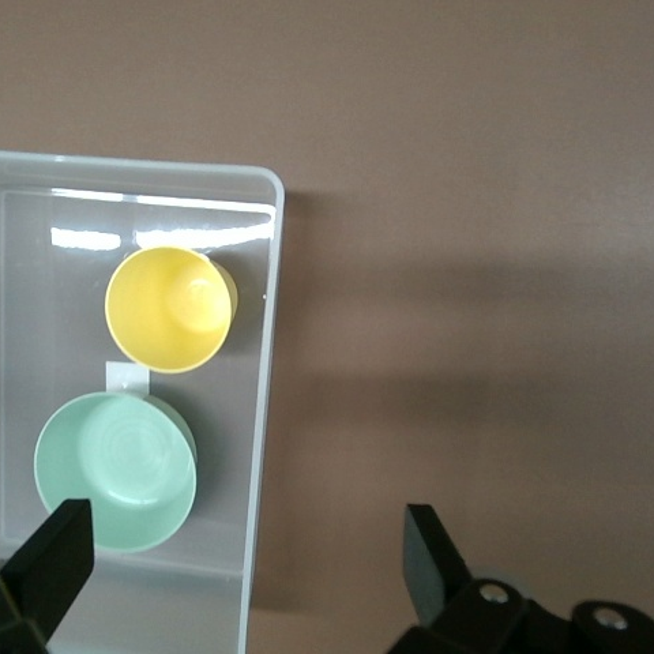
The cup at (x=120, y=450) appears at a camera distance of 41.9 cm.
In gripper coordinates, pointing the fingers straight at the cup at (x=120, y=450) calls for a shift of 12.0 cm to the left and 5.3 cm down.
